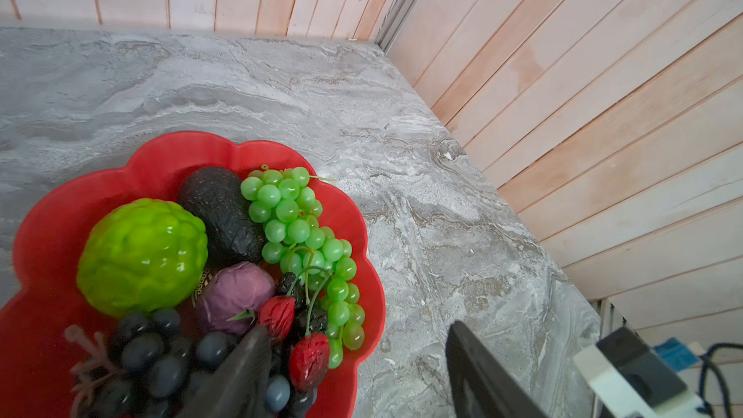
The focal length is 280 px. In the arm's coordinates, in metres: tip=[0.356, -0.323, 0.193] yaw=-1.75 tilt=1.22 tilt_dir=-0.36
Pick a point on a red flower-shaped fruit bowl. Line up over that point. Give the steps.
Red flower-shaped fruit bowl: pixel (28, 339)
Spot straight below the gripper: (251, 396)
Offset right in the picture ~ -0.132 m
Offset up in the picture ~ 0.016 m
Picture right, in the arm's axes = (cos(yaw), sin(yaw)) = (cos(-1.75), sin(-1.75)) = (-0.178, -0.984)
Picture up, in the arm's axes = (-sin(yaw), cos(yaw)) = (0.984, -0.178)
Move = offset right * picture right + offset up * picture up = -0.132 * (-0.178, -0.984) + 0.016 * (0.984, -0.178) = (0.039, 0.127) m
Target = tip + move = (0.356, -0.323) + (0.039, 0.127) = (0.395, -0.196) m
Length of the move = sqrt(0.039**2 + 0.127**2) = 0.133 m
Lined up before the move (within 0.02 m)? 0.133 >= 0.02, so no
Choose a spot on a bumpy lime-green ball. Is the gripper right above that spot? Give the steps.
Bumpy lime-green ball: pixel (144, 257)
Spot straight below the gripper: (251, 396)
Offset right in the picture ~ -0.091 m
Offset up in the picture ~ 0.055 m
Picture right, in the arm's axes = (cos(yaw), sin(yaw)) = (cos(-1.75), sin(-1.75)) = (-0.178, -0.984)
Picture up, in the arm's axes = (-sin(yaw), cos(yaw)) = (0.984, -0.178)
Move = offset right * picture right + offset up * picture up = -0.091 * (-0.178, -0.984) + 0.055 * (0.984, -0.178) = (0.070, 0.080) m
Target = tip + move = (0.356, -0.323) + (0.070, 0.080) = (0.426, -0.243) m
Length of the move = sqrt(0.070**2 + 0.080**2) = 0.106 m
Lined up (within 0.02 m)? 0.106 >= 0.02, so no
